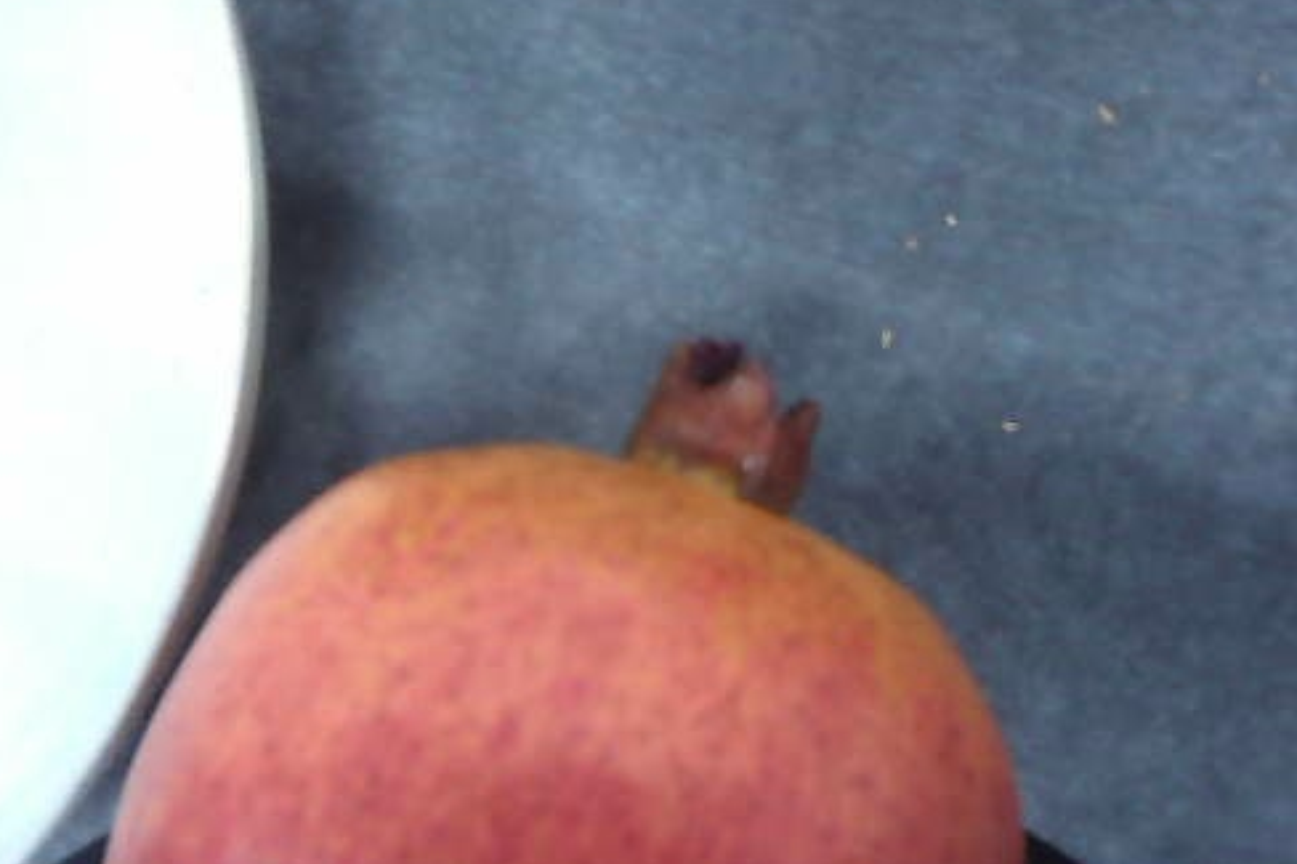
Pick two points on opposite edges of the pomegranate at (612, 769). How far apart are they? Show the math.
Actual size: about 6.4 cm
Edge pixels: (134, 769), (1011, 769)
Size in the image = 1011 - 134 = 877 px
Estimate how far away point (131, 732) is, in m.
0.154
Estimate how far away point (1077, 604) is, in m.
0.133
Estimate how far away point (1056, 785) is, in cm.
13.3
